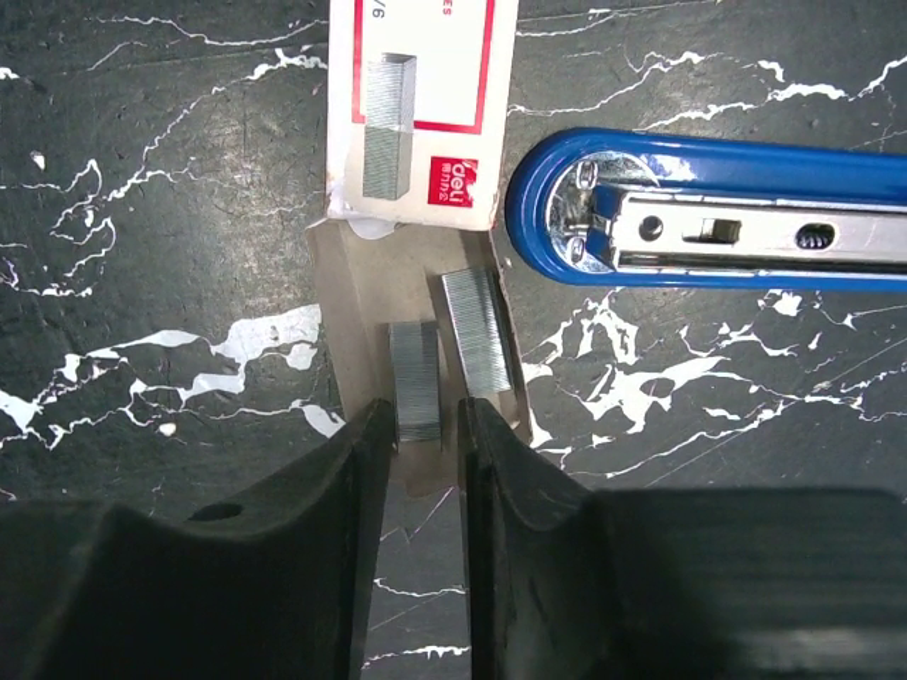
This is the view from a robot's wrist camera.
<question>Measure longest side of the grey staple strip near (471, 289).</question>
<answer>34 millimeters.</answer>
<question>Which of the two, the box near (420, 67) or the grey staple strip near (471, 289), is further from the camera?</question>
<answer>The grey staple strip.</answer>
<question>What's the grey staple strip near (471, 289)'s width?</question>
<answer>11 millimeters.</answer>
